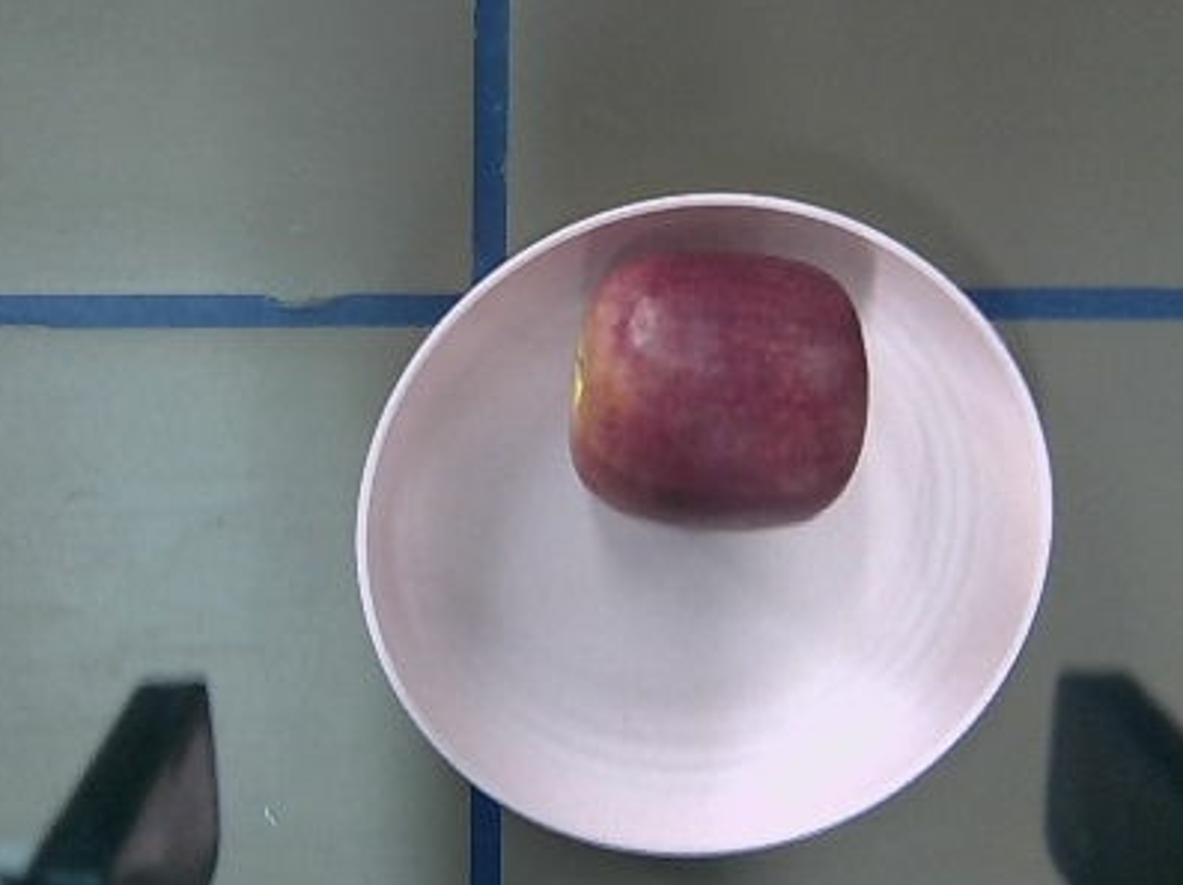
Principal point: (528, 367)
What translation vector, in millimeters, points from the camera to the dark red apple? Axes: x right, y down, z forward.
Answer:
45, 10, 331
